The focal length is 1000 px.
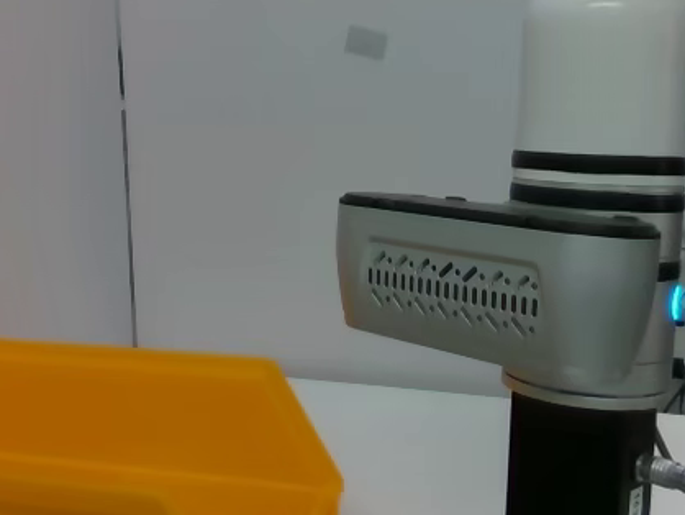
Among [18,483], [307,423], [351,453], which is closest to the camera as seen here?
[18,483]

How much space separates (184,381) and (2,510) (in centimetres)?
12.6

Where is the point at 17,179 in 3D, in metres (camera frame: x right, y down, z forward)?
(-0.212, -0.051, 0.645)

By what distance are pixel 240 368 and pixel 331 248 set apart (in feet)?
0.948

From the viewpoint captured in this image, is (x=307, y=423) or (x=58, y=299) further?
(x=58, y=299)

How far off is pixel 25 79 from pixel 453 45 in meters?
0.294

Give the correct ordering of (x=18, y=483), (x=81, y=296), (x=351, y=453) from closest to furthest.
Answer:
(x=18, y=483) < (x=351, y=453) < (x=81, y=296)

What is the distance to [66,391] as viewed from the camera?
50.0 centimetres

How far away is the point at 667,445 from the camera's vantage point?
0.670 m

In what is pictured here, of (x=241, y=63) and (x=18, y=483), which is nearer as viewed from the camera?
(x=18, y=483)

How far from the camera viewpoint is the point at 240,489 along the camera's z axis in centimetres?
48.8

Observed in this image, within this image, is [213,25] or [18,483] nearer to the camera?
[18,483]

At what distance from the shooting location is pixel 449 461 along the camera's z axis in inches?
25.35

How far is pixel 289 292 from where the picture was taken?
0.778 m

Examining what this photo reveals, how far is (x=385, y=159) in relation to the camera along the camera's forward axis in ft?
2.415

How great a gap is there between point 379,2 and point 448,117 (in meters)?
0.096

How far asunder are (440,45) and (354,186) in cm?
12.1

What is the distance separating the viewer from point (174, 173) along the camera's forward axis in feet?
2.534

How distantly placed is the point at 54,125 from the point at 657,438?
0.455 meters

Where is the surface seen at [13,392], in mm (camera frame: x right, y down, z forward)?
(-166, 68, 506)

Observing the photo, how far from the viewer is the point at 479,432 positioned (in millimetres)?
687

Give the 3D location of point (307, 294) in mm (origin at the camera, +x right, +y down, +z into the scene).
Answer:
(-27, 29, 776)

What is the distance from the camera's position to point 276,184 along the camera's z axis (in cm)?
75.8
